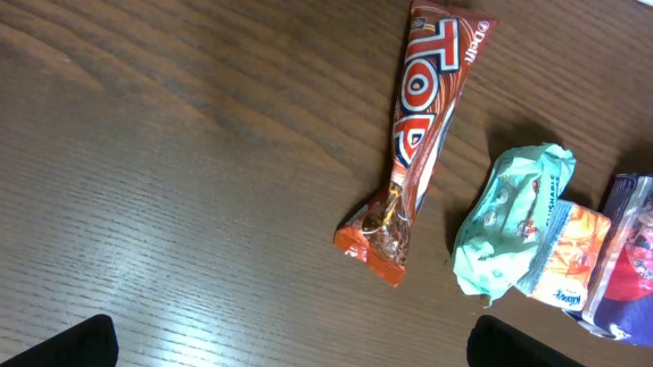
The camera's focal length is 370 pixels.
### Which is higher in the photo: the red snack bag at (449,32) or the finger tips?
The red snack bag at (449,32).

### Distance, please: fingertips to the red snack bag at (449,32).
About 19.7 centimeters.

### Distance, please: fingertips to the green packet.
About 20.1 centimeters.

